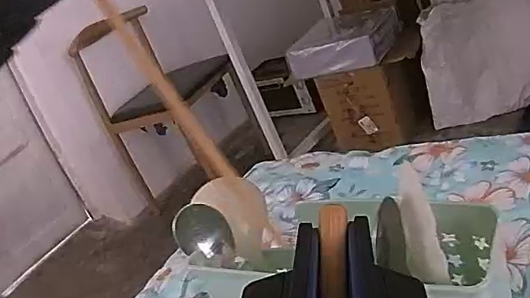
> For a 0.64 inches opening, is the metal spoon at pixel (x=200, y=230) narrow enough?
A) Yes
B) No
B
